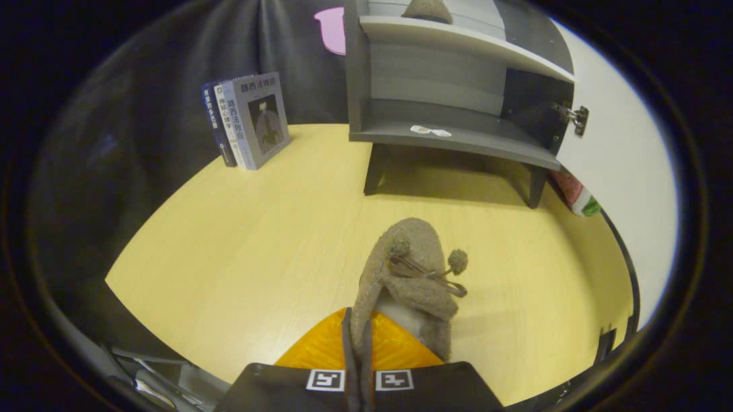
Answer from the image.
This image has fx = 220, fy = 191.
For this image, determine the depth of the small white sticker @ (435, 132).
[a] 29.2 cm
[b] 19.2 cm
[a]

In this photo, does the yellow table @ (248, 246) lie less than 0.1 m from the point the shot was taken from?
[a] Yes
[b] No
[b]

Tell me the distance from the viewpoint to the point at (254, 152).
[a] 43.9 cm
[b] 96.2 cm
[a]

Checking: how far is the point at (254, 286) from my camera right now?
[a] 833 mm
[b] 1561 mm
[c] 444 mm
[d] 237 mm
[d]

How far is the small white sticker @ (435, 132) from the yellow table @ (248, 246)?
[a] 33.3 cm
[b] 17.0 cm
[a]

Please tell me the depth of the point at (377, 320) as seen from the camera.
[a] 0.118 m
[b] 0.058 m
[a]

